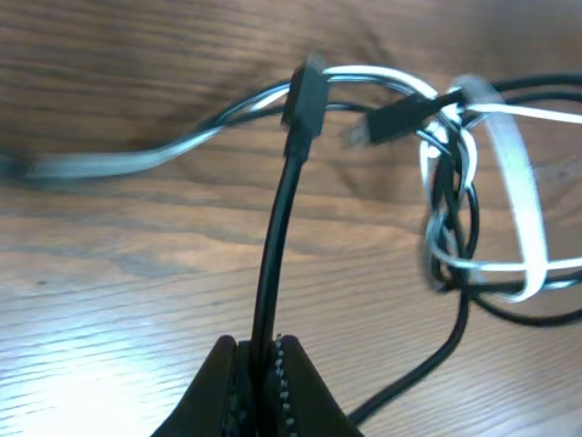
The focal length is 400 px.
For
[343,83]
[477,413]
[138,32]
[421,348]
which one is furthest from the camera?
[477,413]

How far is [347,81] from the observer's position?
0.775 ft

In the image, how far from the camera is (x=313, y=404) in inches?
2.47

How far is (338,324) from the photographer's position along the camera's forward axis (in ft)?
0.78

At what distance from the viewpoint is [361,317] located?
0.804ft

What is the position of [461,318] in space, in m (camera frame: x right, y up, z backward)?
(0.120, -0.071, -0.288)

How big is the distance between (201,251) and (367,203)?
10.8 centimetres

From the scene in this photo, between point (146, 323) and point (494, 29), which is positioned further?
point (494, 29)

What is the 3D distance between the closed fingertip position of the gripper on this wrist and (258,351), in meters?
0.01

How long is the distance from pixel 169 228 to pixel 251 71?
0.303ft

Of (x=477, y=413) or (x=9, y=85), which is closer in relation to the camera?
(x=9, y=85)

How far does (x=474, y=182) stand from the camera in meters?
0.29

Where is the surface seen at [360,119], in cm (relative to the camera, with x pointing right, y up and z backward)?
(4.1, 6.0, -24.1)

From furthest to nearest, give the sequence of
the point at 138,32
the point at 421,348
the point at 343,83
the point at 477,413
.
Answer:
1. the point at 477,413
2. the point at 421,348
3. the point at 343,83
4. the point at 138,32

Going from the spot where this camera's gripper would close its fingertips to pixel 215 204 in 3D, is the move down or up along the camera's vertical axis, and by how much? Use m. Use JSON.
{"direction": "up", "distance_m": 0.041}

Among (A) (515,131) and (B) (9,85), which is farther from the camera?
(A) (515,131)

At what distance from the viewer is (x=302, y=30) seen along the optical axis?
220 millimetres

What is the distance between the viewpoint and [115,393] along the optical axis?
0.570 ft

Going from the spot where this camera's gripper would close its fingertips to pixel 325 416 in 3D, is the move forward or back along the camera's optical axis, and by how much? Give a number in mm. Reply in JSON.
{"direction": "back", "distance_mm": 35}

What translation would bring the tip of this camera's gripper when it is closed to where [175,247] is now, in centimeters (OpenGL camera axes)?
(-4.7, 2.0, -9.2)

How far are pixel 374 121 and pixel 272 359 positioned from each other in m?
0.17

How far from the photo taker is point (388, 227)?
0.834ft

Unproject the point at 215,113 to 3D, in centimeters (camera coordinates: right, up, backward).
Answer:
(-3.8, 5.3, -19.5)

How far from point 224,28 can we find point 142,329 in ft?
0.50

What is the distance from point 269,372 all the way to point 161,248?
11.7 centimetres

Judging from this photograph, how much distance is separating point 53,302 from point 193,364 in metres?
0.07

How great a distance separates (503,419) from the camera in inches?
12.53
